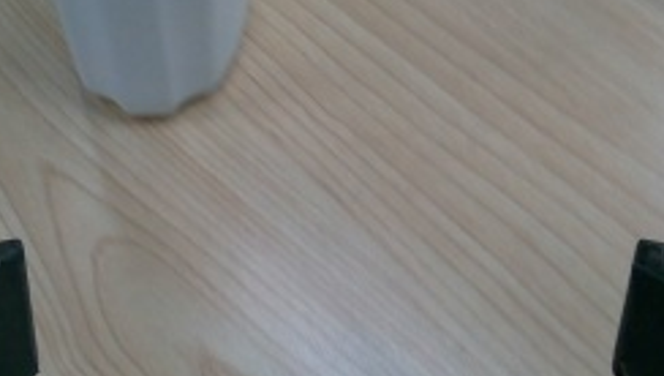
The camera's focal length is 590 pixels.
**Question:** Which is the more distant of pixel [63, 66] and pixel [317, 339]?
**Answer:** pixel [63, 66]

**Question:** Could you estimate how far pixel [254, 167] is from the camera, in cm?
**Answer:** 16.7

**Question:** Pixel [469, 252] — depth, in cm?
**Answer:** 16.0

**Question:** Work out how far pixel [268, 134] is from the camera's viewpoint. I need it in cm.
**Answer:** 17.4

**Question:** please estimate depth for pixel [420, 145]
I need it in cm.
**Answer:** 17.8

